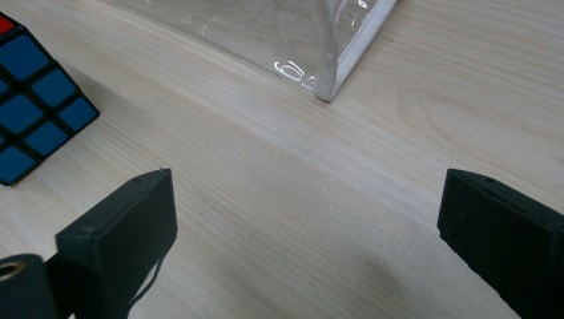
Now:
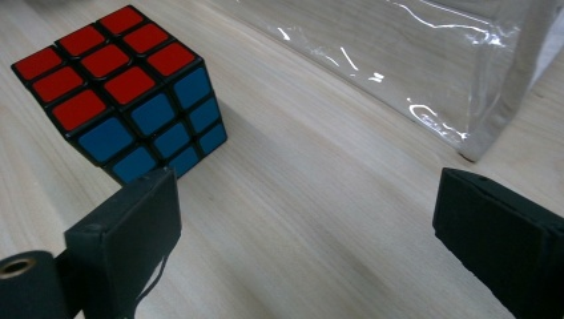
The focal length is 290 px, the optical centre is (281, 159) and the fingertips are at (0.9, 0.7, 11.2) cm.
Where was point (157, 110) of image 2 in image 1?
out of view
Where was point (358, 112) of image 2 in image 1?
[227, 74]
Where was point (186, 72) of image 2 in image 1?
[5, 40]
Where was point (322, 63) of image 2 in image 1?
[197, 35]
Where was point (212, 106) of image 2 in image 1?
[62, 79]
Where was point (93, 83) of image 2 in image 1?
out of view
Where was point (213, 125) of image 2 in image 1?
[72, 100]
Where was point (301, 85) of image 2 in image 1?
[175, 58]
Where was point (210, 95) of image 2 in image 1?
[53, 66]
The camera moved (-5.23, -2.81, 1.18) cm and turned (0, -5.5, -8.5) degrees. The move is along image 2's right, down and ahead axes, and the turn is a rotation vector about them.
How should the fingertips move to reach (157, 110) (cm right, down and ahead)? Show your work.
Match in image 1: out of view, so can't triangulate
Estimated depth ≈ 11.1 cm
Right of the camera = (x − centre x) × depth ÷ focal length = (157 − 281) × 11.1 ÷ 290 = -4.7 cm
Down from the camera = (y − centre y) × depth ÷ focal length = (110 − 159) × 11.1 ÷ 290 = -1.9 cm
From the fingertips = (right, down, depth) − fingertips = (-4.7, -1.9, 11.1) − (0.9, 0.7, 11.2) = (-5.6, -2.6, -0.1) cm
Between the fingers? no
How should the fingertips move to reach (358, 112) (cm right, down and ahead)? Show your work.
Match in image 1: (227, 74)
Lens distortion: small
Without the rotation = (227, 74) rotated by (0, 5.5, 8.5) degrees = (268, 70)
Shift in x = 268 − 358 = -90 px
Pixels from centre = 268 − 281 = -13 px
Depth = (focal length × move right − pixels from centre × move ahead) ÷ shift = (290 × (-5.23) − (-13) × 1.18) ÷ (-90) = (-1516.7 − (-15.34)) ÷ (-90) = -1501.36 ÷ (-90) = 16.7 cm
Right of the camera = (x − centre x) × depth ÷ focal length = (358 − 281) × 16.7 ÷ 290 = 4.4 cm
Down from the camera = (y − centre y) × depth ÷ focal length = (112 − 159) × 16.7 ÷ 290 = -2.7 cm
From the fingertips = (right, down, depth) − fingertips = (4.4, -2.7, 16.7) − (0.9, 0.7, 11.2) = (3.5, -3.4, 5.5) cm
Between the fingers? no
